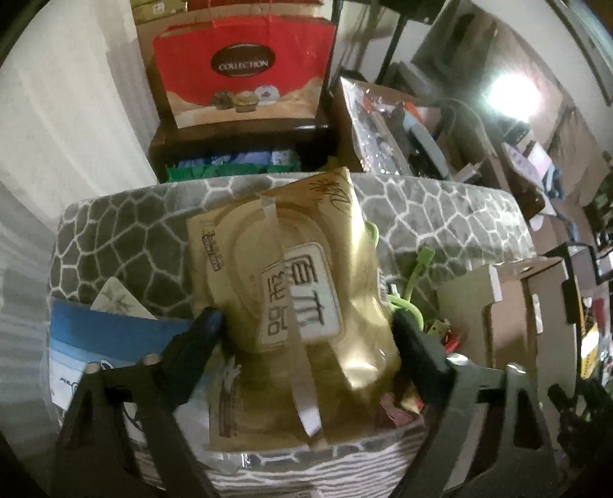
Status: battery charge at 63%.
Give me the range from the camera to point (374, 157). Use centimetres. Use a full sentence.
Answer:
From where the picture was taken, point (374, 157) is about 42.9 centimetres away.
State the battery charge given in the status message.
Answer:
The battery charge is 63%.
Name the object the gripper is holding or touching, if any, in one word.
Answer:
Package
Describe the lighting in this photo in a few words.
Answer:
Dim, with a bright glare at upper right.
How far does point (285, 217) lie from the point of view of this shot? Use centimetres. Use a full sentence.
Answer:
From the viewpoint of this photo, point (285, 217) is 9.8 centimetres away.
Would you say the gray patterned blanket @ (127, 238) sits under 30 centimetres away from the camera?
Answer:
yes
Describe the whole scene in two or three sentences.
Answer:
A gold package with Chinese characters lies on a gray cloth with a white, stone-like line pattern, between two dark gripper fingers. A blue and white package and an open cardboard box sit nearby. In the background are a red bag, a box of assorted items and a bright light.
